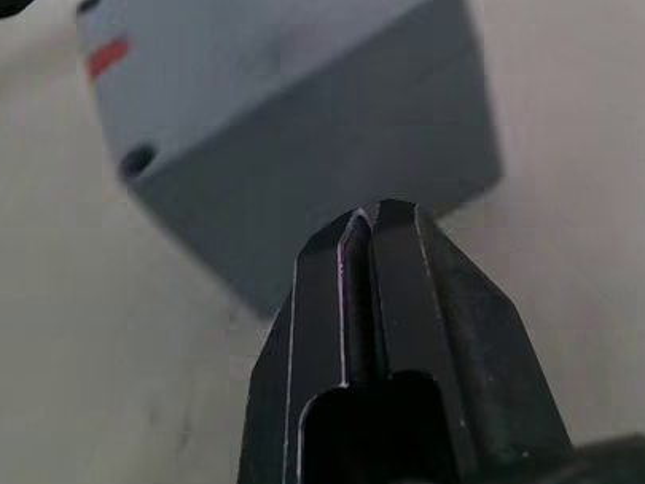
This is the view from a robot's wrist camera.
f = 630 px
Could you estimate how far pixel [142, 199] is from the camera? About 9.9cm.
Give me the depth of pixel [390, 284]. About 7.5cm.
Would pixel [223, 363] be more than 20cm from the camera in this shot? No.
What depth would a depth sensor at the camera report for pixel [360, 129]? About 10.7cm.
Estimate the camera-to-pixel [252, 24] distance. About 10.8cm.
